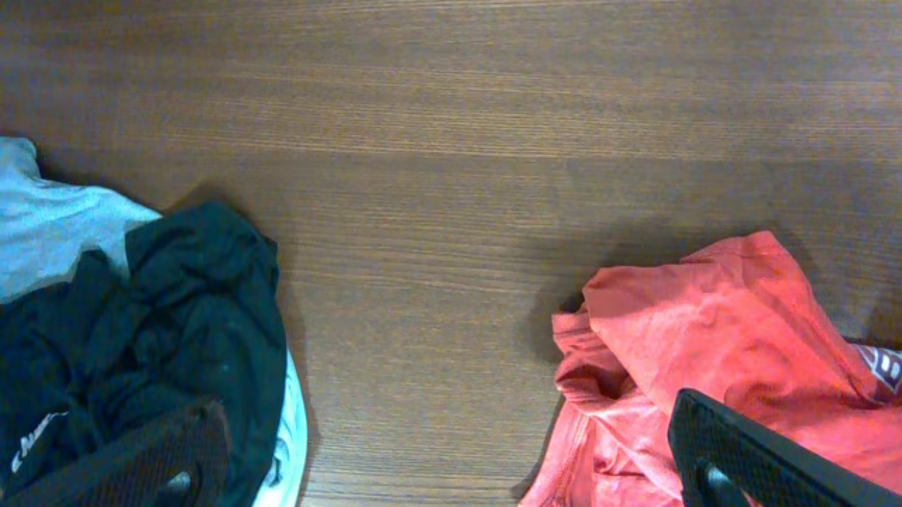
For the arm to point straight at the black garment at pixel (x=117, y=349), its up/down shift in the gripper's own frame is 13.0 cm down.
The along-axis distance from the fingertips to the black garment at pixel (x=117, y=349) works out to 18.6 cm.
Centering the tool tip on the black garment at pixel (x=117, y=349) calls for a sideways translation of 23.7 cm to the left.
